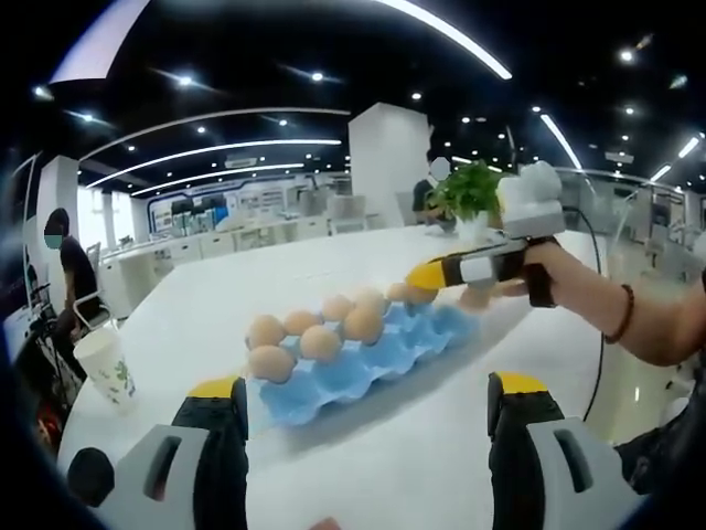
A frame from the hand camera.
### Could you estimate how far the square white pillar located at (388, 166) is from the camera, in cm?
340 centimetres

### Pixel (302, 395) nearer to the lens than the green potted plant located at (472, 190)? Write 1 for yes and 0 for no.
1

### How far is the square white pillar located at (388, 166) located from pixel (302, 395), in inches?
145 inches

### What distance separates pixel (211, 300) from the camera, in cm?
43 centimetres

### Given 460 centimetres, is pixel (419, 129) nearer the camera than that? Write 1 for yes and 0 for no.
1

